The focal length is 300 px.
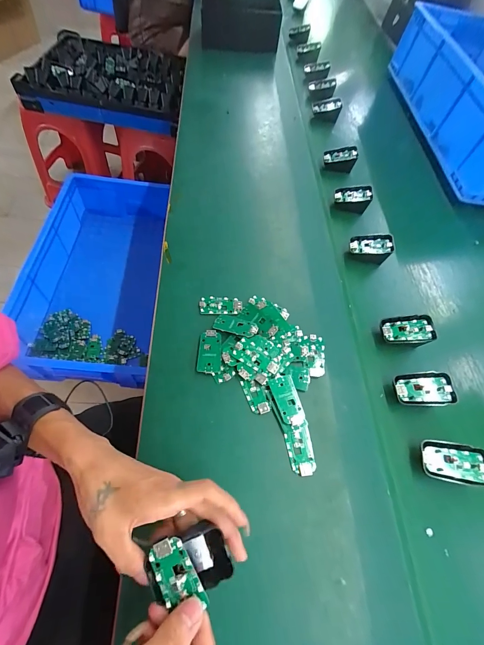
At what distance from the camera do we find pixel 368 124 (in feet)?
2.88

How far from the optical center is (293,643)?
10.93 inches

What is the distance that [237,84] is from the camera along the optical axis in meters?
0.77

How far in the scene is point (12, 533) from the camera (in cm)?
31.9

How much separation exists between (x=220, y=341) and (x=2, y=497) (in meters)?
0.30

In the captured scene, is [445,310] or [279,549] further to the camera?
[445,310]

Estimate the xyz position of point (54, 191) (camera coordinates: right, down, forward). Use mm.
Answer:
(-895, -624, 1382)

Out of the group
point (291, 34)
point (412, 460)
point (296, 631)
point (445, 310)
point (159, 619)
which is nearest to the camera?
point (159, 619)

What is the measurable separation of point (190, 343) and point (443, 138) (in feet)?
2.51

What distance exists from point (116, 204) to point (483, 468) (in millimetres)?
1107

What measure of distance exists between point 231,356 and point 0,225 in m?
1.57

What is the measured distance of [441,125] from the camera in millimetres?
740

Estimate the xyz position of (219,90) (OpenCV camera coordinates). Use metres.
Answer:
(-0.059, -0.578, 0.761)

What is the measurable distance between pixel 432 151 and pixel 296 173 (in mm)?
367

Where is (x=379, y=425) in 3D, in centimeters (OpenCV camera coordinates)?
(18.1, 13.8, 40.7)

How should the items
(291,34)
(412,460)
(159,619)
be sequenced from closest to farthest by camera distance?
(159,619), (412,460), (291,34)

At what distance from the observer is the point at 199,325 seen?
0.44 meters

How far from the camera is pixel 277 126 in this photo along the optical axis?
755 millimetres

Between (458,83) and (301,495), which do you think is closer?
(301,495)

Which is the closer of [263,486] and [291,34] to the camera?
[263,486]

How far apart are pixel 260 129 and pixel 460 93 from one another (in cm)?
43.5

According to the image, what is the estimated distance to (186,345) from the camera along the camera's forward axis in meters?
0.42

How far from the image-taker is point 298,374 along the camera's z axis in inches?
16.19
